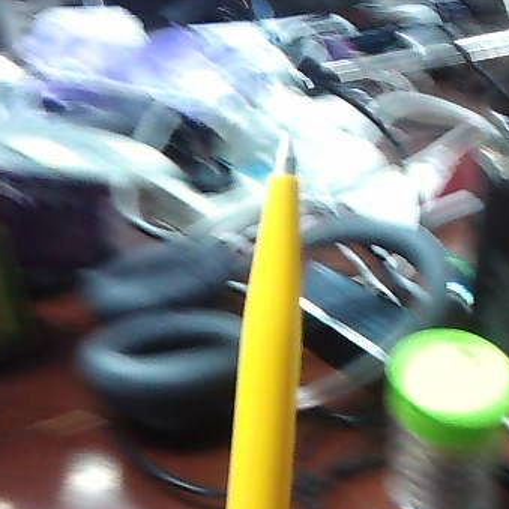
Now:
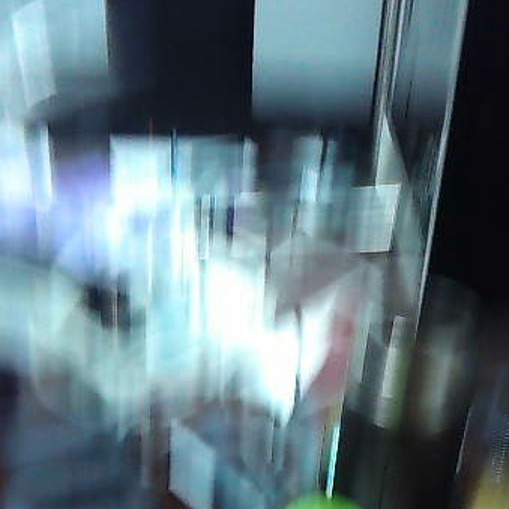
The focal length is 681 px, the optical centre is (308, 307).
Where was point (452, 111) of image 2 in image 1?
out of view
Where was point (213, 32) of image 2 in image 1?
out of view
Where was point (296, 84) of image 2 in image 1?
out of view
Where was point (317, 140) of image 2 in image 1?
out of view
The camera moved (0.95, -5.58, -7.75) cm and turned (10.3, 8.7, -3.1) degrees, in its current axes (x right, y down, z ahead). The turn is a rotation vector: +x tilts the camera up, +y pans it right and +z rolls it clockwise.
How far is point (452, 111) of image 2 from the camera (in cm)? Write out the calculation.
Same point in image 1: out of view, so can't triangulate
Estimated depth ≈ 43.5 cm
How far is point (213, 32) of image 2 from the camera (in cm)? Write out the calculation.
Same point in image 1: out of view, so can't triangulate
Estimated depth ≈ 91.2 cm
